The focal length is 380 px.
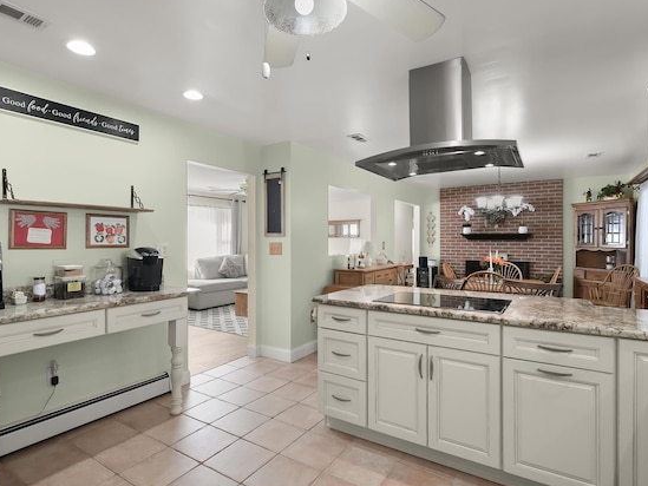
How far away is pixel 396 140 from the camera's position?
4102mm

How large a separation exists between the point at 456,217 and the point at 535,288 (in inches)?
130

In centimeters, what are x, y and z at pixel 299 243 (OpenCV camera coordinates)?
(-27, 1, 410)

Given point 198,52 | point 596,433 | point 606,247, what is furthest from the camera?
point 606,247

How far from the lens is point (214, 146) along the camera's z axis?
3648 mm

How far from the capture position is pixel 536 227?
6935 mm

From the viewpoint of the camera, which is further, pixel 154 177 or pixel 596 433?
pixel 154 177

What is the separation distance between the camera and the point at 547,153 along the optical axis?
479cm

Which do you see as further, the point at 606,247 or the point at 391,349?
the point at 606,247

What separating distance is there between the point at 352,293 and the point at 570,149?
11.6 feet

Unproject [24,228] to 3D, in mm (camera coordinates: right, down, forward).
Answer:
(-1897, -92, 2343)

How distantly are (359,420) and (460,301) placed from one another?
38.6 inches

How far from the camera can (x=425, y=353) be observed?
2.12m

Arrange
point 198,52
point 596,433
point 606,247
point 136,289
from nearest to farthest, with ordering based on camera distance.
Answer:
point 596,433, point 198,52, point 136,289, point 606,247

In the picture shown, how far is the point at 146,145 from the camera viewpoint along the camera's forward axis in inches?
120

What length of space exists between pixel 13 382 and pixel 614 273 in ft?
20.4

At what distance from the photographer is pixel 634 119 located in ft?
11.4

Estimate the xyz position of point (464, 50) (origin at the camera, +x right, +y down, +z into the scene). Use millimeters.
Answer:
(797, -1099, 2211)

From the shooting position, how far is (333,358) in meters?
2.46

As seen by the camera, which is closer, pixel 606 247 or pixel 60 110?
pixel 60 110

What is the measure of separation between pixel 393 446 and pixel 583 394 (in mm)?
1101

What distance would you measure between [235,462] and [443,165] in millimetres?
2275

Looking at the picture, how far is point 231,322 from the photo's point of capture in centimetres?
573
